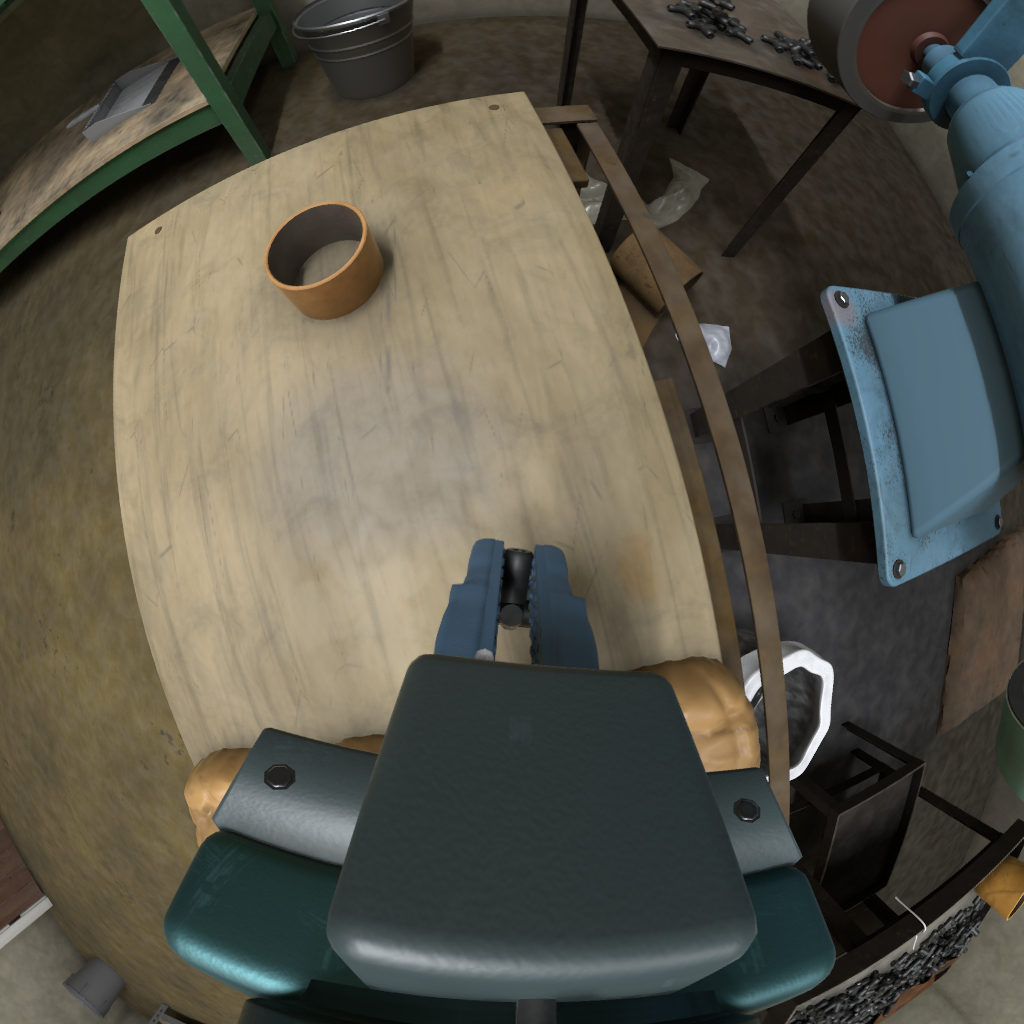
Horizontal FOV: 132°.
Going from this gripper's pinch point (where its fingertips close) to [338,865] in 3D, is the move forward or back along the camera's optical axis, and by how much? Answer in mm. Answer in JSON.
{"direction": "back", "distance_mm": 129}

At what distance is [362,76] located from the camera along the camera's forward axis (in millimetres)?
621

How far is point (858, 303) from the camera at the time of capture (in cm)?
28.1

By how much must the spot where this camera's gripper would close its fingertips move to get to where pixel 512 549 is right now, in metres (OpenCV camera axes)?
(-0.002, -0.005, -0.003)

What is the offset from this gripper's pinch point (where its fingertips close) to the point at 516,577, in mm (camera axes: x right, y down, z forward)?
(0, 5, -8)

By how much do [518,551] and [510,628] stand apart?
0.030m

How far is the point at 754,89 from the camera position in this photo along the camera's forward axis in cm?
73.1

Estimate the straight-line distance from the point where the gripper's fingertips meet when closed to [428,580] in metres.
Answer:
0.124

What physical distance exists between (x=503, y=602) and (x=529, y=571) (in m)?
0.015

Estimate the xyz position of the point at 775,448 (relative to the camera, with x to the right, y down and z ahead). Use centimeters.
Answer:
(47.0, -11.3, 69.2)

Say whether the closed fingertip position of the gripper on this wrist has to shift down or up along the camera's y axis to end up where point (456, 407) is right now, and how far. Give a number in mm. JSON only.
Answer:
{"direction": "up", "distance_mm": 86}

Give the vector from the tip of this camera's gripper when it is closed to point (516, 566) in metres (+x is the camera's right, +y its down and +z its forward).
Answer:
(0.000, 0.001, -0.009)

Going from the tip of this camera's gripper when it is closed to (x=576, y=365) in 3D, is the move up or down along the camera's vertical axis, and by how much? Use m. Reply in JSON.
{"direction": "up", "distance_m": 0.116}

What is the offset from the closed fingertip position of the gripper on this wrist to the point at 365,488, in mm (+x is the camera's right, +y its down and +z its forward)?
(-97, -34, 110)

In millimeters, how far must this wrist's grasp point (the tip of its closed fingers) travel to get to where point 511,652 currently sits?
130

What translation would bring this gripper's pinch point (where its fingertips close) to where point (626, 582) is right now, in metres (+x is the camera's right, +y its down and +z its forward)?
(0.072, 0.027, 0.111)

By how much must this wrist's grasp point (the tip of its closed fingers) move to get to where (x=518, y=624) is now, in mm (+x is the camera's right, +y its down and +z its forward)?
(0, 23, -7)

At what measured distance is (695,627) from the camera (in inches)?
10.98

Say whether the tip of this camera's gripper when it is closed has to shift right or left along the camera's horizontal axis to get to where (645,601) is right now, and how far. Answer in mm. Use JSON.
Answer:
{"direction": "right", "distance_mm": 86}
